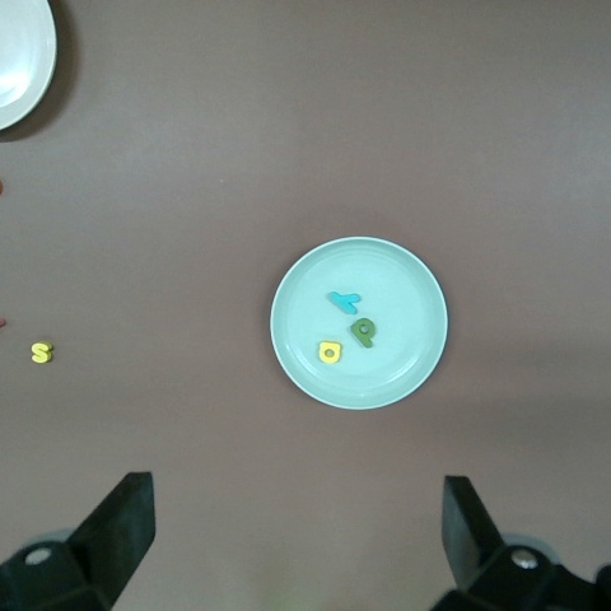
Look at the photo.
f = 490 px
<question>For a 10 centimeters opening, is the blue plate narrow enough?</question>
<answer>no</answer>
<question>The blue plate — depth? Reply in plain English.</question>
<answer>The depth is 57 centimeters.</answer>
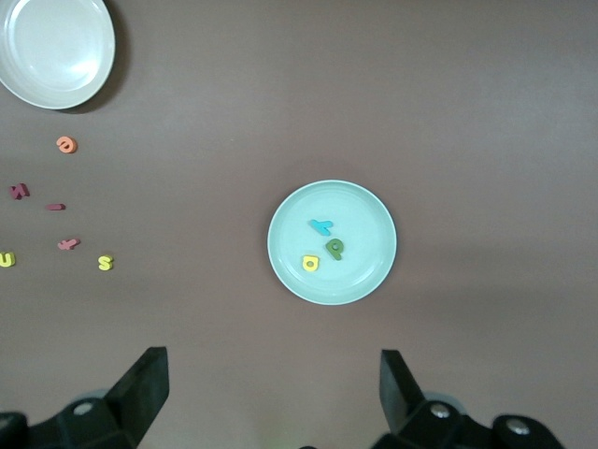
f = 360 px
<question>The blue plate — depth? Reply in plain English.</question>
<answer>The depth is 58 centimeters.</answer>
